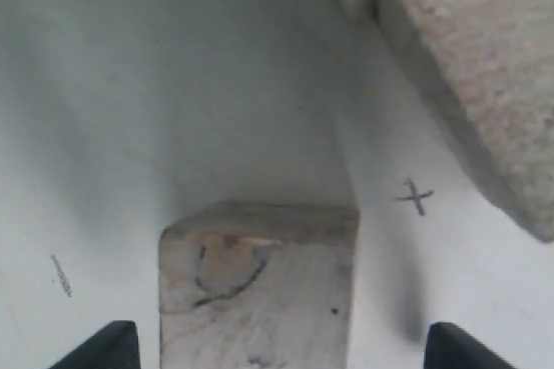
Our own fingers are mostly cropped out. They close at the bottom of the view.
Q1. Of the smallest cube and the small pen cross, which is nearer to your fingertips?
A1. The smallest cube.

